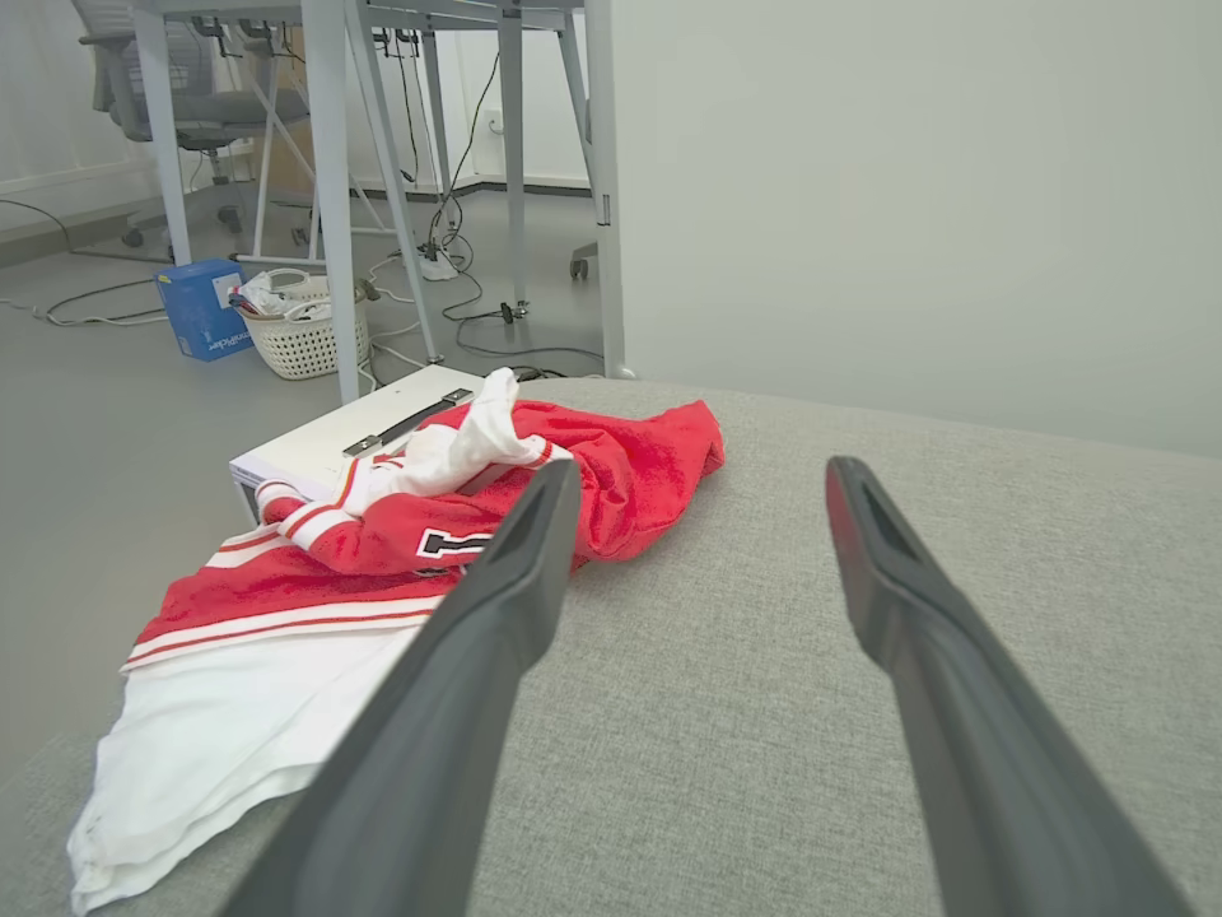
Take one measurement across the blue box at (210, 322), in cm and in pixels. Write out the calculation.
Physical span ≈ 20.4 cm
Edge pixels: (194, 262), (220, 356)
Span in the image = sqrt((220 - 194)^2 + (356 - 262)^2) = 98 px
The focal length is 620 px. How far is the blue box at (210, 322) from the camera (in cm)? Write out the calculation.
Distance = focal length * physical span / span in the image = 620 * 20.4 / 98 = 129.1 cm
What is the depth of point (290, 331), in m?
1.240
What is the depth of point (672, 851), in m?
0.202
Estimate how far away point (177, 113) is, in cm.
182.0
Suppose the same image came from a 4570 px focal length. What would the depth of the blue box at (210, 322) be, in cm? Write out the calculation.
Distance = focal length * physical span / span in the image = 4570 * 20.4 / 98 = 951.3 cm
